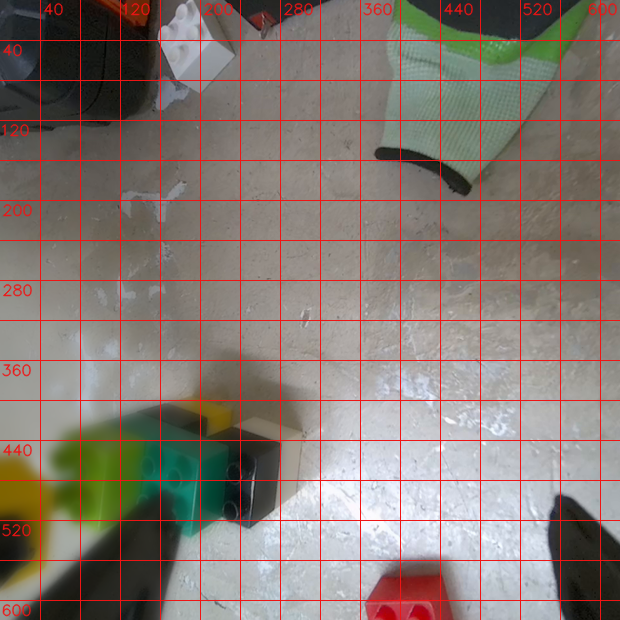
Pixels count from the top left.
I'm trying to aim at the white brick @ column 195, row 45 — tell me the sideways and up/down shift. 0.091 meters left; 0.088 meters up
